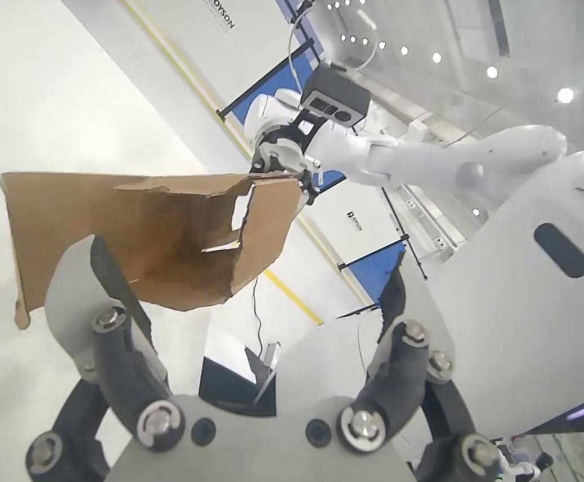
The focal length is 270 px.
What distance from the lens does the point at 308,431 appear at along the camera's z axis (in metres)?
0.06

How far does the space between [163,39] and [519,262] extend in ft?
10.64

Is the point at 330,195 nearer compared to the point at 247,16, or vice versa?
the point at 247,16

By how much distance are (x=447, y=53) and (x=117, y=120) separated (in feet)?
19.93

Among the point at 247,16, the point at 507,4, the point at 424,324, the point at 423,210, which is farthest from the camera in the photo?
the point at 423,210

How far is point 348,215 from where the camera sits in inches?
150.40

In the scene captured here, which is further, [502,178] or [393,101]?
[393,101]

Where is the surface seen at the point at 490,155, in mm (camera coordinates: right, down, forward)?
(299, -129, 421)

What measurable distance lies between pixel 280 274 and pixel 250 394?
1.54m

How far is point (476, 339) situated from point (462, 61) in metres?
5.95

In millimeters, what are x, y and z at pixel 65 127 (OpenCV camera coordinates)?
(-314, -159, 332)

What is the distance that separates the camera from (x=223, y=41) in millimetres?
2468

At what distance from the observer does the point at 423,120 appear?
5.54 meters

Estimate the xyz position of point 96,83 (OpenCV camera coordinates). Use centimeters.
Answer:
(-34.5, -28.0, 42.9)

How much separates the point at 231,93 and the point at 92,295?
3.20m

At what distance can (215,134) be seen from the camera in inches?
102.78

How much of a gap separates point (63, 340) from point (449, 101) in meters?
6.58

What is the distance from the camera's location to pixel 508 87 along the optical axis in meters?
4.18

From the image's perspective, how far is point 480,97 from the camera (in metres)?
4.77

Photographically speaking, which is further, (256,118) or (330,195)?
(330,195)

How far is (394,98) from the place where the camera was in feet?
19.14

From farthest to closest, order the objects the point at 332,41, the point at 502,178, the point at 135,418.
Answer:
the point at 332,41, the point at 502,178, the point at 135,418

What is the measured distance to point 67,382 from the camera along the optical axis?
215 mm
